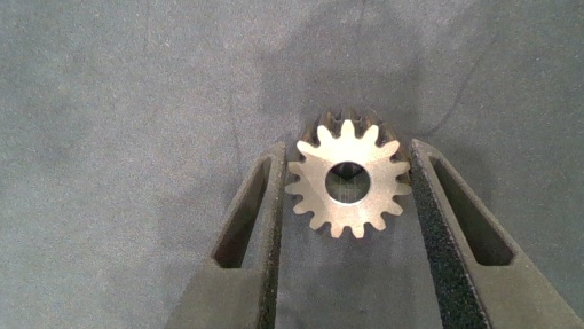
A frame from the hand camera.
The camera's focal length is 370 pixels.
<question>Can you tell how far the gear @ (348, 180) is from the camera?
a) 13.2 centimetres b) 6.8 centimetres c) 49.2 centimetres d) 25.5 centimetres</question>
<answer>a) 13.2 centimetres</answer>
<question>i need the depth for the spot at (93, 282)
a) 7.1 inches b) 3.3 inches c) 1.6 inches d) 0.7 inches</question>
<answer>a) 7.1 inches</answer>
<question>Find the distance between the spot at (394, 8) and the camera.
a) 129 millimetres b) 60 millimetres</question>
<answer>a) 129 millimetres</answer>
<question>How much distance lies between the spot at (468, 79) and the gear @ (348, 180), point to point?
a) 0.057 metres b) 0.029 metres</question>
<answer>a) 0.057 metres</answer>
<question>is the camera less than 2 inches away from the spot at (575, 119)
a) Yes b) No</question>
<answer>b) No</answer>
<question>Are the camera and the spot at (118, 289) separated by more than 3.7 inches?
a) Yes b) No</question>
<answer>a) Yes</answer>
